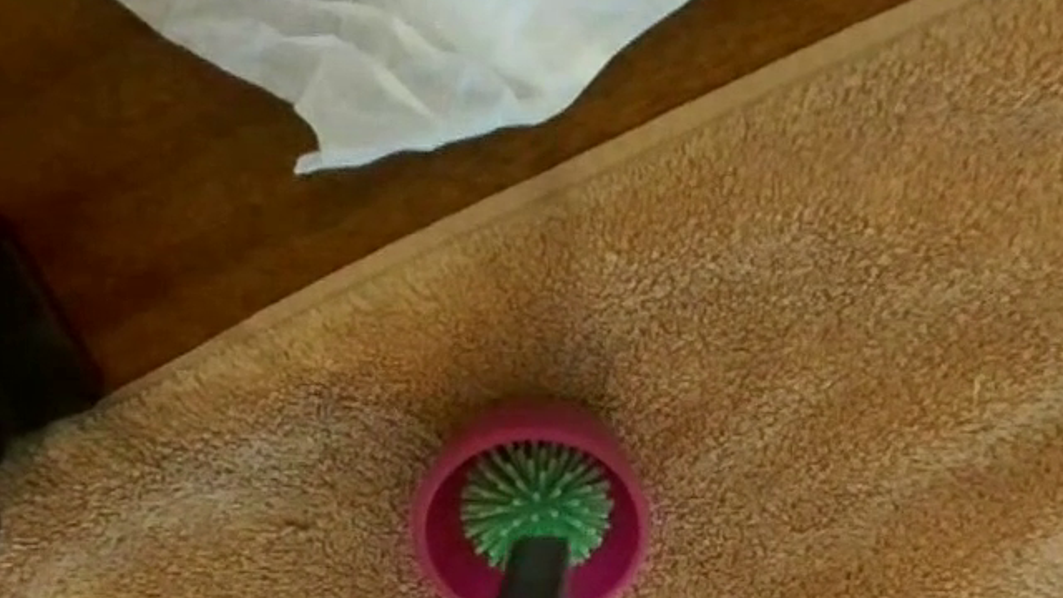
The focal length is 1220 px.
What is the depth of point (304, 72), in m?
0.239
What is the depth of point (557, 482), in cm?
30.3
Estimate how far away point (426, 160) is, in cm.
29.9
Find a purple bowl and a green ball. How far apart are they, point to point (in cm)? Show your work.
Purple bowl: at (437, 542), depth ≈ 30.4 cm
Green ball: at (537, 490), depth ≈ 30.2 cm
Gap across the image ≈ 2.8 cm
Depth gap = 30.4 - 30.2 = 0.2 cm
Distance = √(gap across the image² + depth gap²) = √(2.8² + 0.2²) = 2.8 cm
